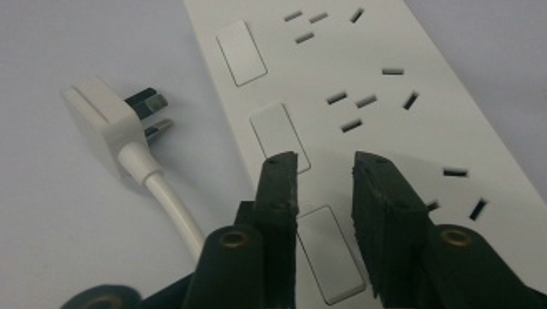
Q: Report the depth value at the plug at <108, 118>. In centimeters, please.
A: approx. 14.3 cm
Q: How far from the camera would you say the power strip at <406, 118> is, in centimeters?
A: approx. 12.6 cm
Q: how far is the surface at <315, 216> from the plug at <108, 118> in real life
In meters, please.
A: approx. 0.088 m
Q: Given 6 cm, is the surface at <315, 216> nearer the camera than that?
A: no
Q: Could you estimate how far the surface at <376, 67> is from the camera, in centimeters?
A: approx. 13.6 cm
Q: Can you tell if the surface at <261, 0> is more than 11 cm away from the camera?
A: yes
